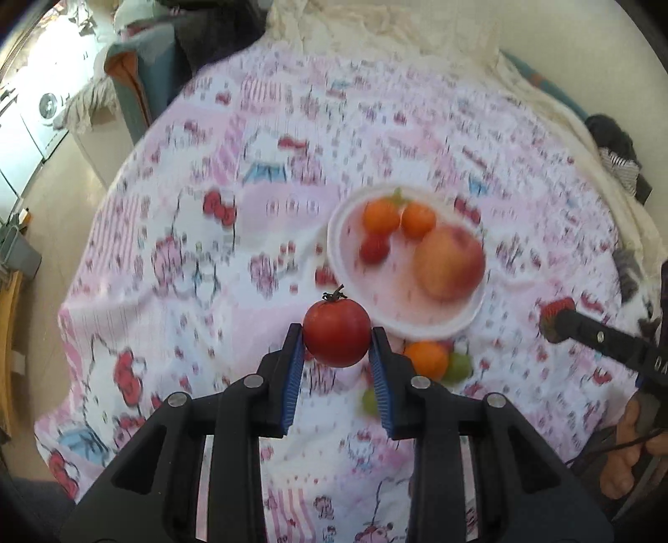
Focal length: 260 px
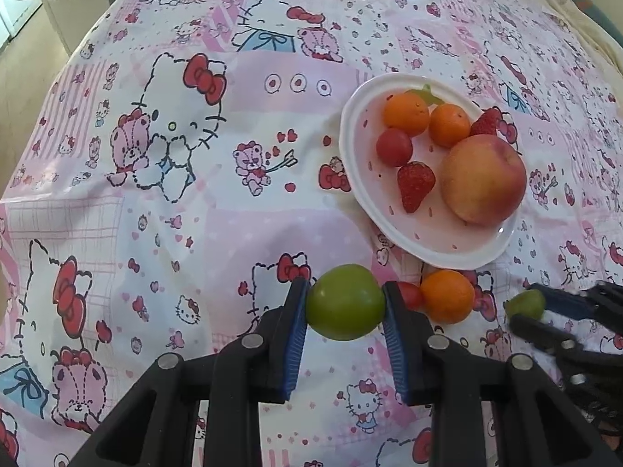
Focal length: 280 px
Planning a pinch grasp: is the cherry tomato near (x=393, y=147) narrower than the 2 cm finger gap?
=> no
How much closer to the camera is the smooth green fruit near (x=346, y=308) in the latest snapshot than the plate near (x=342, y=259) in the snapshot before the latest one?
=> 16.4 cm
